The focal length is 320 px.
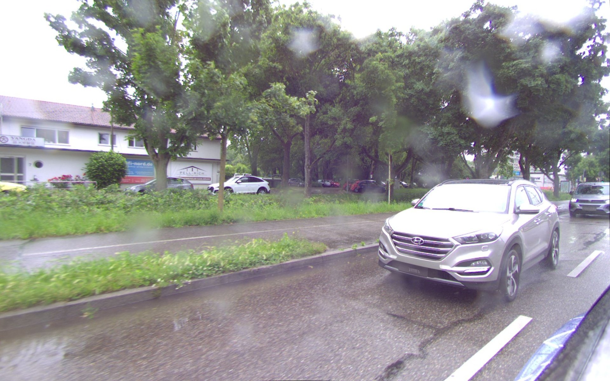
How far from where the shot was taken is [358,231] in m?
8.93

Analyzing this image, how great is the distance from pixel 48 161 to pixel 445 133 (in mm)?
27964

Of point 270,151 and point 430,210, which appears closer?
point 430,210

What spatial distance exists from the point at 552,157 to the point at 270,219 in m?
34.3

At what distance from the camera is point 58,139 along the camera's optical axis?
33.8m

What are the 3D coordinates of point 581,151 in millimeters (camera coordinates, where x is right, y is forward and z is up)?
(30693, 34474, 3740)

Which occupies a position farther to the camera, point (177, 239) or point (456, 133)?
point (456, 133)

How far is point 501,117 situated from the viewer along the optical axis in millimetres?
21297

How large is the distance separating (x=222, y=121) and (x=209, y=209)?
2.57m

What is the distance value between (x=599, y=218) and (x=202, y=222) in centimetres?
1804

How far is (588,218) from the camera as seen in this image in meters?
15.3

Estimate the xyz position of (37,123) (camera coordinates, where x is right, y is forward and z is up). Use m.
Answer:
(-24.93, 29.85, 5.83)

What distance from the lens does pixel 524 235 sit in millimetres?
4419

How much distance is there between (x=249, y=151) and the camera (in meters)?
55.2

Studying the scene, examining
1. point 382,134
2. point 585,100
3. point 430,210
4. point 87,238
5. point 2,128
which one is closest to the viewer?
point 430,210

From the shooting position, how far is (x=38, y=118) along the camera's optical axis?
96.1ft

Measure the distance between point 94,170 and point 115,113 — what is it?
10184mm

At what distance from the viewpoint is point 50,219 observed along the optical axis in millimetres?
8437

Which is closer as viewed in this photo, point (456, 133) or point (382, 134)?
point (382, 134)

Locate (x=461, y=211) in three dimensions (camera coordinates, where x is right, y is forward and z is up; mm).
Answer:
(2406, 4718, -359)

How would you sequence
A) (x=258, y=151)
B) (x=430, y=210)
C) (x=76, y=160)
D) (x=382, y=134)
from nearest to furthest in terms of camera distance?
(x=430, y=210) < (x=382, y=134) < (x=76, y=160) < (x=258, y=151)

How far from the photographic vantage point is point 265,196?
20149mm

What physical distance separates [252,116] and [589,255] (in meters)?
8.40
